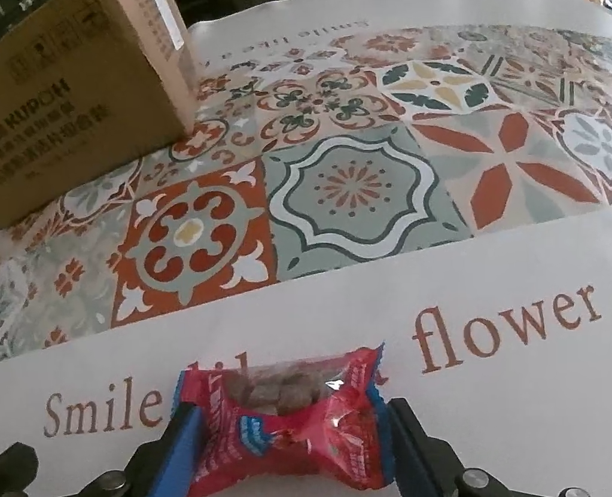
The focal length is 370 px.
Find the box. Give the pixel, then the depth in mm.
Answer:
(59, 121), 222 mm

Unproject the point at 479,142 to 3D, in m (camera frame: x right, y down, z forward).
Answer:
(0.103, -0.067, 0.199)

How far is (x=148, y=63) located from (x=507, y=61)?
0.29 m

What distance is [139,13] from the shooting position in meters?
0.20

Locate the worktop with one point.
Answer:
[556, 438]

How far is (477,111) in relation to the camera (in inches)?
8.66

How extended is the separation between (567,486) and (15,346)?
0.993ft

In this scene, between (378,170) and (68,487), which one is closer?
(68,487)

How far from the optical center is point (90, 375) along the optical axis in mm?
155

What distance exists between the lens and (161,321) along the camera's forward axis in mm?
165

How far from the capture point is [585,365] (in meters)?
0.11

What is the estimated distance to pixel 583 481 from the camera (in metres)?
0.08

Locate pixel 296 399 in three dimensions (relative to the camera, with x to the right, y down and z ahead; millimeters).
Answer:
(-3, 43, 100)

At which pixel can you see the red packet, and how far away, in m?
(286,426), 0.093 m

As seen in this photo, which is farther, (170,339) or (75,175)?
(75,175)

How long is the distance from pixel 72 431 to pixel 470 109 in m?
0.30

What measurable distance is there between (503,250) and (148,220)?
0.655 ft

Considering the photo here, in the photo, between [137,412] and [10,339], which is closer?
[137,412]

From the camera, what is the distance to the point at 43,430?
0.458 ft

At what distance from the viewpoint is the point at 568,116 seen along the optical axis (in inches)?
8.11
